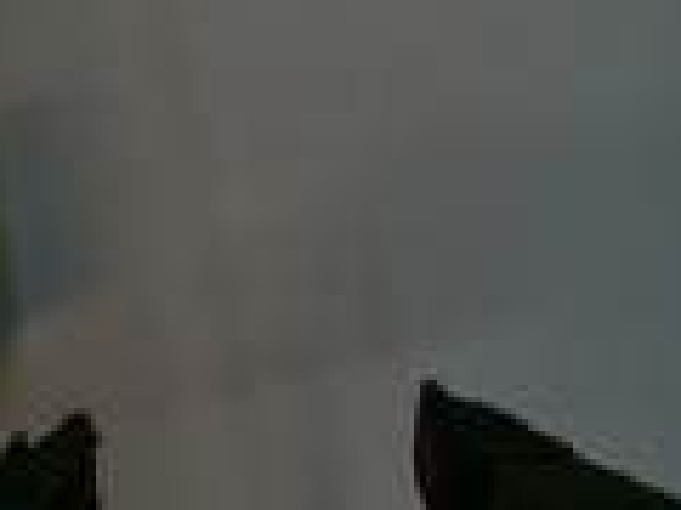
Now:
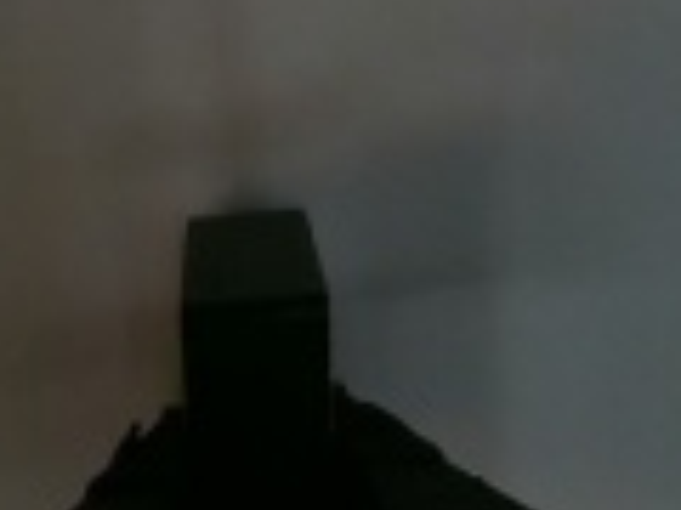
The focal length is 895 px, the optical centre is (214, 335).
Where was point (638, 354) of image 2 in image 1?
[294, 333]
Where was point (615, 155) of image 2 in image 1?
[251, 190]
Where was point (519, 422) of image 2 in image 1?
[218, 397]
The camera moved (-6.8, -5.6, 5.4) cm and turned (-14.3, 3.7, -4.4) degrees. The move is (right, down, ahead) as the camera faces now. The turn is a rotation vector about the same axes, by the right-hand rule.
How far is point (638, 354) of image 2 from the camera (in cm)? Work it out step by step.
Same point in image 1: (294, 333)
Lens distortion: small
Corrected for the turn = (294, 333) rotated by (14.3, -3.7, 4.4) degrees = (246, 110)
Shift in x = 246 − 638 = -392 px
Pixels from centre = 246 − 214 = 32 px
Depth = (focal length × move right − pixels from centre × move ahead) / shift = (895 × (-6.8) − 32 × 5.4) / (-392) = (-6086 − 172.8) / (-392) = -6258.8 / (-392) = 16.0 cm
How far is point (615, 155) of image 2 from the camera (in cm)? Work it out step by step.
Same point in image 1: (251, 190)
Lens distortion: small, but non-square pixels can throw off triangulation
Depth by eye ≈ 14.9 cm
